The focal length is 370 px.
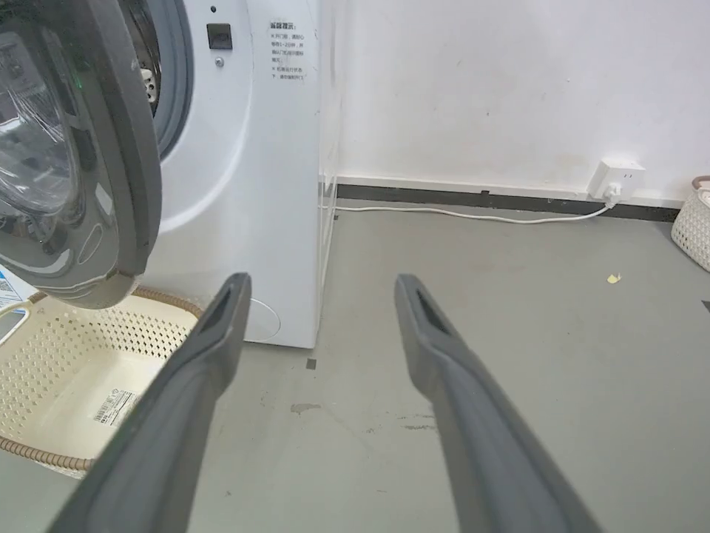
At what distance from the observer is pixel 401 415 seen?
22.71 inches

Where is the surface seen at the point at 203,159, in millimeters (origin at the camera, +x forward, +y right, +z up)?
(408, -178, 127)

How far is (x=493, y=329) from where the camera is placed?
2.370ft

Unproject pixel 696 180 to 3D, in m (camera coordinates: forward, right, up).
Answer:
(0.910, 0.806, 0.204)

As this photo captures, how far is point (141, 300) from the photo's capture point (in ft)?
1.702

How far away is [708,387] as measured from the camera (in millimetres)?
659

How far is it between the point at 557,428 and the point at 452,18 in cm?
78.2

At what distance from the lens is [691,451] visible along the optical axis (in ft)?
1.882

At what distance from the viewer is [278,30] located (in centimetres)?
30.8

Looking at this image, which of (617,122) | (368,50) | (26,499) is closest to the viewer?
(26,499)

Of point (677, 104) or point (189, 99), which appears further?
point (677, 104)

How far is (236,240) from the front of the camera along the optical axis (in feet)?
1.517

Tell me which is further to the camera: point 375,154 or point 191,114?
point 375,154

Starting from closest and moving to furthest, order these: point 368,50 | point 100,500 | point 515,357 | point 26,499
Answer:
point 100,500, point 26,499, point 515,357, point 368,50

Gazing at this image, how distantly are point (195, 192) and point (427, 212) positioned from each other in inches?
27.44

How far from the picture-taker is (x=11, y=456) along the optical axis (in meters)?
0.453

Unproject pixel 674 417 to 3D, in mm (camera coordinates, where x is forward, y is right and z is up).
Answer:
(613, 509, -242)

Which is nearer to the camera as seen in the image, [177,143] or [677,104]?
[177,143]

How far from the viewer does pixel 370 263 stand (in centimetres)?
84.0

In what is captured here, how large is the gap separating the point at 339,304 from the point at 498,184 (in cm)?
55.8

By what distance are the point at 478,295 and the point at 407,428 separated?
34.2cm

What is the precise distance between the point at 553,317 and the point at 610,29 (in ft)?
1.963

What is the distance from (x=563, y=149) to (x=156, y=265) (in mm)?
956
